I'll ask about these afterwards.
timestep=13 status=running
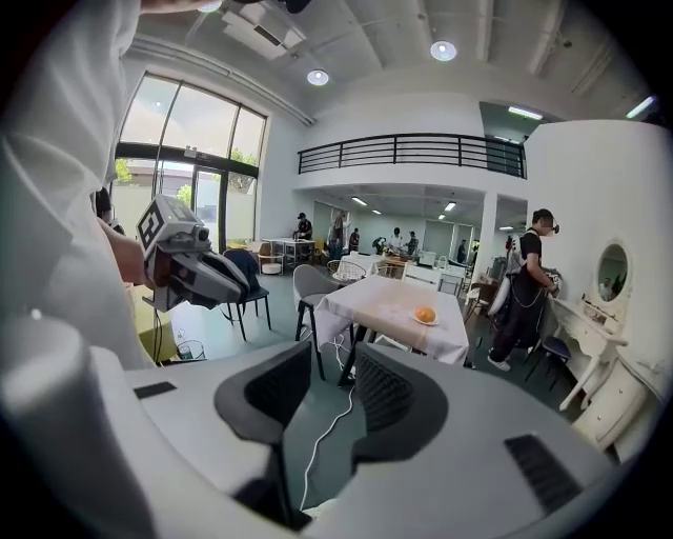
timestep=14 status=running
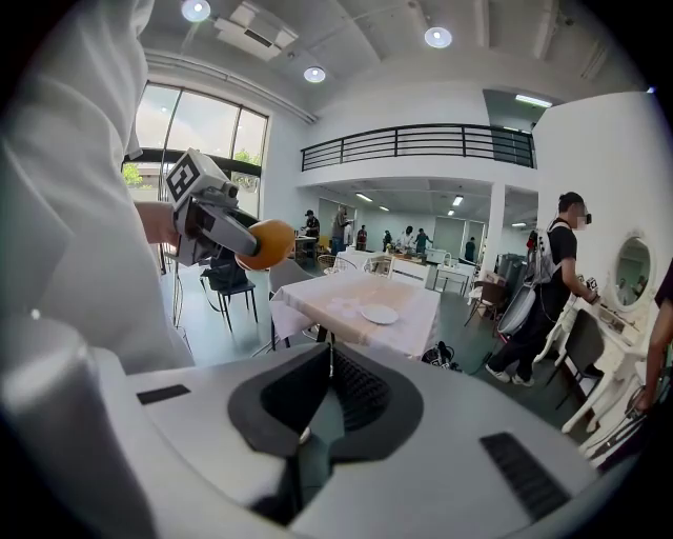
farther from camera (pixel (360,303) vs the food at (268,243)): pixel (360,303)
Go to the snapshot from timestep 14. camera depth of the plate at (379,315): 0.61 m
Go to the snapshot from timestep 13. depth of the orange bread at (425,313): 0.63 m
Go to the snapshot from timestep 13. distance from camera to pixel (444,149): 2.68 m
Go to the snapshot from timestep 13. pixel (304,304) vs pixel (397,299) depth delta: 0.16 m
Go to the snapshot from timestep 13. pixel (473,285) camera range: 1.95 m
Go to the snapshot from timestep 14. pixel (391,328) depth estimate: 0.53 m
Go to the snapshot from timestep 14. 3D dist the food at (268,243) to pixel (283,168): 5.33 m
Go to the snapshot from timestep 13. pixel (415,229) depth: 5.37 m
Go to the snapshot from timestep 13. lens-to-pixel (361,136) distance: 3.57 m
